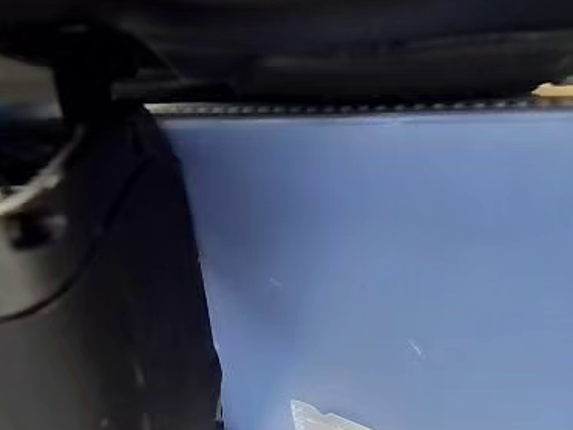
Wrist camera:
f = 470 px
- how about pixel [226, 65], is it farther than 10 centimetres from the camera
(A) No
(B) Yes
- A
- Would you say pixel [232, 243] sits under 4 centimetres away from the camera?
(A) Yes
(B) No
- B
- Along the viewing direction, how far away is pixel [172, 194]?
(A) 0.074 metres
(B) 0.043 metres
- A
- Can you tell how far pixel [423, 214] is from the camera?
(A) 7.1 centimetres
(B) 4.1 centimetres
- A
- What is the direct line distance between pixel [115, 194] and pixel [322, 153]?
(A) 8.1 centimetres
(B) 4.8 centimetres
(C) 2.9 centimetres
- C
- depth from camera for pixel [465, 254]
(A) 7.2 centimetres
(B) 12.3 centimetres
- A
